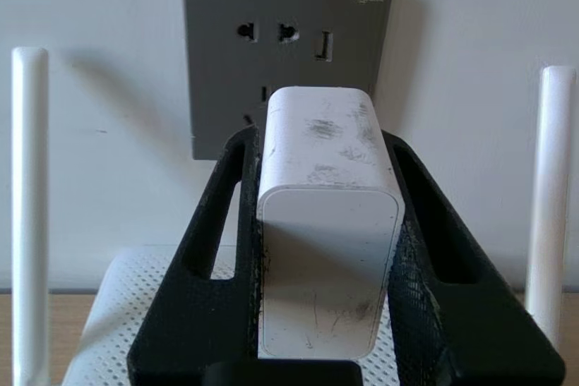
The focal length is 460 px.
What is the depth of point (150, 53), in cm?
20.8
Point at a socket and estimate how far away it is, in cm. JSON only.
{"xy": [287, 55], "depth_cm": 20.3}
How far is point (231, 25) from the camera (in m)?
0.195
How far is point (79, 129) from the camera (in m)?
0.227
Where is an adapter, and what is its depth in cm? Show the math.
Location: (327, 221)
Edge pixels: (261, 221), (400, 226)
Size in the image = sqrt((400 - 261)^2 + (226 - 221)^2) = 139 px
Actual size ≈ 2.9 cm
Distance = focal length * actual size / size in the image = 460 * 2.9 / 139 = 9.6 cm
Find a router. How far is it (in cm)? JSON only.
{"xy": [106, 320], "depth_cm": 23.8}
